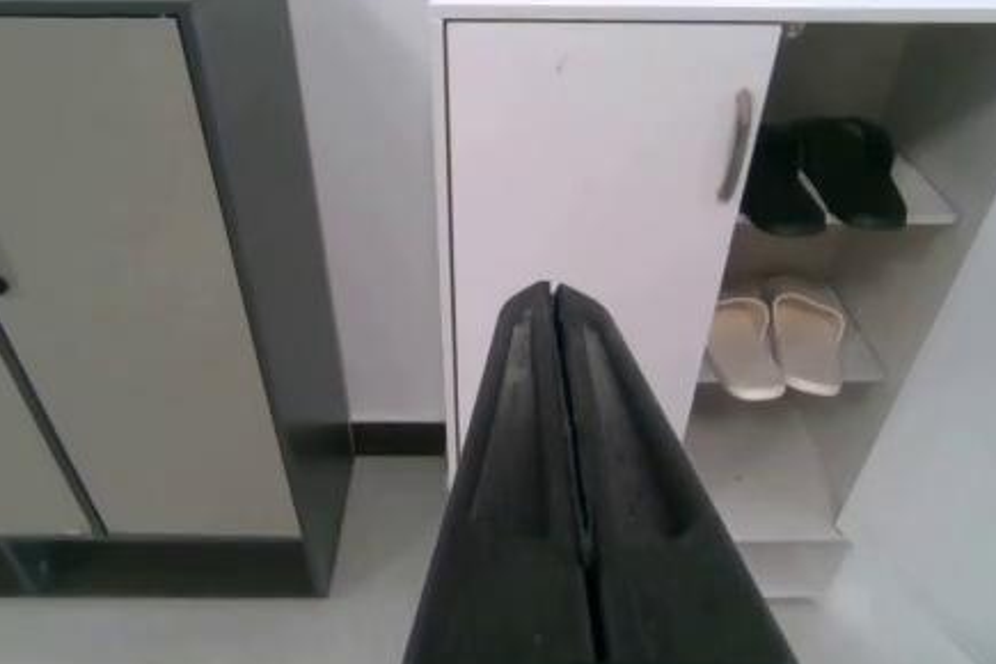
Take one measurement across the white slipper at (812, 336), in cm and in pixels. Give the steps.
Real span ≈ 7.7 cm
Edge pixels: (775, 336), (841, 336)
Span in the image = 841 - 775 = 66 px
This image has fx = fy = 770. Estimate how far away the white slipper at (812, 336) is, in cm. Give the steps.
Distance from the camera = focal length · real span / span in the image = 770 · 7.7 / 66 = 89.8 cm
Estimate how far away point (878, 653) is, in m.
0.996
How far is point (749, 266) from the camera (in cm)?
99.2
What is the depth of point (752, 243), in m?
0.970
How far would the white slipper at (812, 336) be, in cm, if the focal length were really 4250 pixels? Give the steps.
Distance from the camera = focal length · real span / span in the image = 4250 · 7.7 / 66 = 495.8 cm
